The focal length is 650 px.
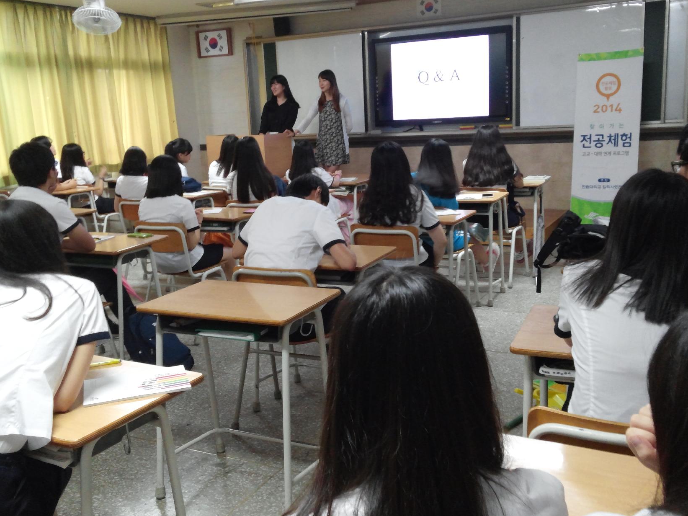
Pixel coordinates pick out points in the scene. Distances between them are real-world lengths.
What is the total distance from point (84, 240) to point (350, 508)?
10.1 ft

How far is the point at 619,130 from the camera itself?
6.74 metres

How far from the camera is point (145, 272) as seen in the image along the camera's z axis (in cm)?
519

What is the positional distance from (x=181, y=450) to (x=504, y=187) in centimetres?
374

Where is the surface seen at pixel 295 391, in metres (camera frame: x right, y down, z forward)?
(-0.25, 0.70, 3.40)

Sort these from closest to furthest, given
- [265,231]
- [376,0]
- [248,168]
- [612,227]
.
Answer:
1. [612,227]
2. [265,231]
3. [248,168]
4. [376,0]

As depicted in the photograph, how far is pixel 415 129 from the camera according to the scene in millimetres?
8164

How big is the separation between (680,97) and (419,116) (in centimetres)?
282

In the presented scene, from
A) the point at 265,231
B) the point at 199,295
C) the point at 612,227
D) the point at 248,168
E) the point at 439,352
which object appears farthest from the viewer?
the point at 248,168

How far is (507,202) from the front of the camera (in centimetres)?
551

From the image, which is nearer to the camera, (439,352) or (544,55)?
(439,352)

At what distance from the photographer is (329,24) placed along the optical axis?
8531 millimetres

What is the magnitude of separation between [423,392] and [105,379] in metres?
1.29

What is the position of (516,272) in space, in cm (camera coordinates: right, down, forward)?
(149, 12, 568)

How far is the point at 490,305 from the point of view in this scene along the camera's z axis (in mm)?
4748

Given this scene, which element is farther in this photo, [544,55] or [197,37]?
[197,37]

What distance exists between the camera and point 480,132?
556 centimetres

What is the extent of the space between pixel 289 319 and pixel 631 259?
105 cm

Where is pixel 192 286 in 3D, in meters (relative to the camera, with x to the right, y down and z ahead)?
(-0.62, 0.12, 2.65)

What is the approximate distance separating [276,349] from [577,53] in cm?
514

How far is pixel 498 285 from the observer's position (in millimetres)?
5238

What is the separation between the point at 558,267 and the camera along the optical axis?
5862mm

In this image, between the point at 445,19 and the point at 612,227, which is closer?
the point at 612,227
